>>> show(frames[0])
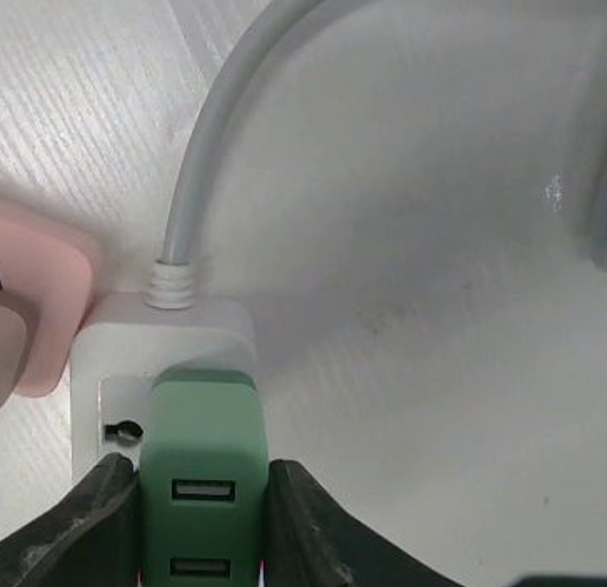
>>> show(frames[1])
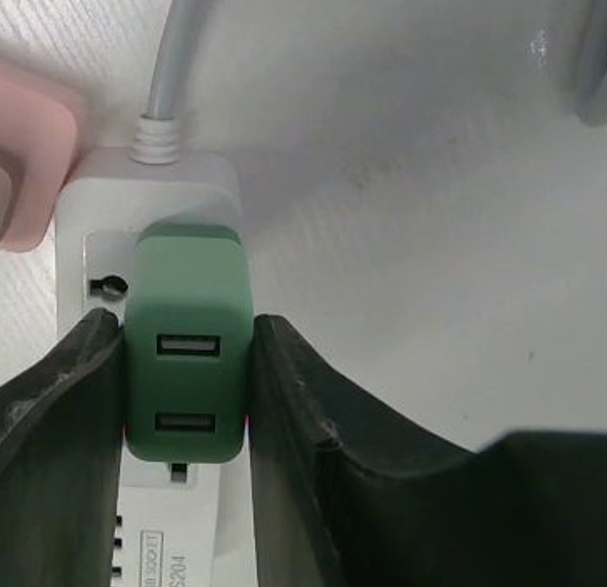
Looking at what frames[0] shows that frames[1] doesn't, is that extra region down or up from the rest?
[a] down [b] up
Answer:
[b]
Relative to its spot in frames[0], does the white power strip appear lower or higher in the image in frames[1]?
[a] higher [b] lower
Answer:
[a]
